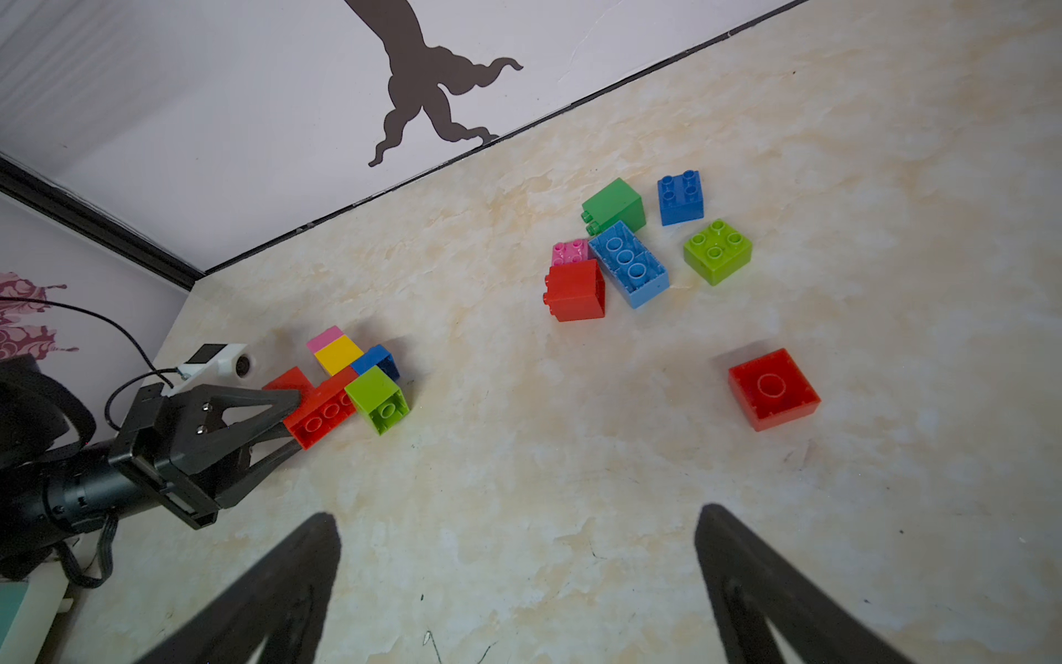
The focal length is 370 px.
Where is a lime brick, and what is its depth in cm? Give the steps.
Position in the image: (717, 250)
Edges: (702, 230), (733, 272)
Size in pixels = √((733 - 702)² + (272 - 230)²) = 52 px
Real size ≈ 3.6 cm
Distance = focal length × real size / size in pixels = 370 × 3.6 / 52 = 25.6 cm
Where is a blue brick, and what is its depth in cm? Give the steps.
Position in the image: (632, 266)
Edges: (610, 278), (646, 249)
Size in pixels = √((646 - 610)² + (278 - 249)²) = 46 px
Real size ≈ 3.5 cm
Distance = focal length × real size / size in pixels = 370 × 3.5 / 46 = 28.2 cm
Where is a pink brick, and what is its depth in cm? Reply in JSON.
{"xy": [569, 252], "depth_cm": 32.0}
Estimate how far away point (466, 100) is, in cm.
48.6
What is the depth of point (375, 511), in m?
0.30
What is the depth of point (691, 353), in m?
0.26
